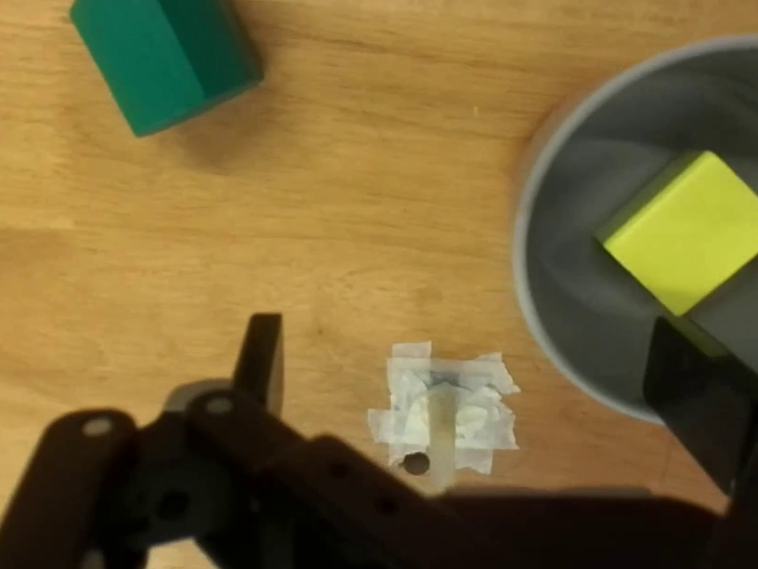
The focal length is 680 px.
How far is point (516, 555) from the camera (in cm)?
7.5
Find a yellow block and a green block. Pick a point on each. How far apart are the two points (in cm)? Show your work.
Yellow block: pixel (694, 225), depth ≈ 17.6 cm
Green block: pixel (153, 18), depth ≈ 16.8 cm
Difference in the image plane ≈ 14.7 cm
Depth difference = 17.6 - 16.8 = 0.8 cm
Straight-line distance = sqrt(difference in the image plane^2 + depth difference^2) = sqrt(14.7^2 + 0.8^2) = 14.7 cm
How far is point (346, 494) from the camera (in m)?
0.087
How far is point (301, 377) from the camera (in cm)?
23.2
